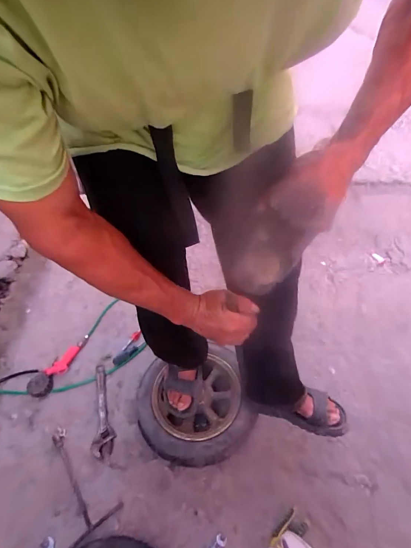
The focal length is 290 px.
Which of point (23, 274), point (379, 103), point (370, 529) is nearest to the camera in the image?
point (379, 103)

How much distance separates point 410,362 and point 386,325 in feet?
0.558

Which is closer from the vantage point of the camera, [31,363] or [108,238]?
[108,238]

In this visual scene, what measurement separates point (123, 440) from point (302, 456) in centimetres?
55.6

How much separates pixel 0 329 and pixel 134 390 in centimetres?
63.6

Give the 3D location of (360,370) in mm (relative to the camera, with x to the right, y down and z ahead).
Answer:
(565, 353, 1030)

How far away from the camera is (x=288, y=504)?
77.6cm

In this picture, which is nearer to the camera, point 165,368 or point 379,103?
point 379,103

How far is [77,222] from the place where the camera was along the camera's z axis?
335mm

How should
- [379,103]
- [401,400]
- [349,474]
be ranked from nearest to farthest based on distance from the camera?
1. [379,103]
2. [349,474]
3. [401,400]

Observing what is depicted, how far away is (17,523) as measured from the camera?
0.769m

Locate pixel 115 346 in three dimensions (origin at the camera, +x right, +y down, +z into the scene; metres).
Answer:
(-0.341, 0.280, 1.097)

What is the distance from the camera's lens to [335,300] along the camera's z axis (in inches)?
49.47

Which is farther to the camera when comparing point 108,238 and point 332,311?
point 332,311

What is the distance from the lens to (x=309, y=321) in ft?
3.849

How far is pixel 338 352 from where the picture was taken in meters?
1.070

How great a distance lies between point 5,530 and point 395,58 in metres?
1.272

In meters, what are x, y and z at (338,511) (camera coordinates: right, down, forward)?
(0.363, 0.653, 0.751)

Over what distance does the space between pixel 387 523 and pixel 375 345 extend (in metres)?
0.567

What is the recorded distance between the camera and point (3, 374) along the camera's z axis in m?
1.046

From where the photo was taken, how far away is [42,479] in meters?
0.839

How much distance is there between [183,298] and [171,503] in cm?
71.9

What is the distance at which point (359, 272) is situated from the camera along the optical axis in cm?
138.0
